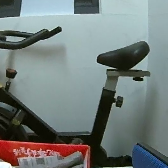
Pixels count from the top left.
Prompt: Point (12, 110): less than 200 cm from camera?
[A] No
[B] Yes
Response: B

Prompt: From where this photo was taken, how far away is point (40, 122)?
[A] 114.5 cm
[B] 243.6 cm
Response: A

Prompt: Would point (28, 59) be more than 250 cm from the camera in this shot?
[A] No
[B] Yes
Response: A

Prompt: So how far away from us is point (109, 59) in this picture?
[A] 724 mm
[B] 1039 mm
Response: B

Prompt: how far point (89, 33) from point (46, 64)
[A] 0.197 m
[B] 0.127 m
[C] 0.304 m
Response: C

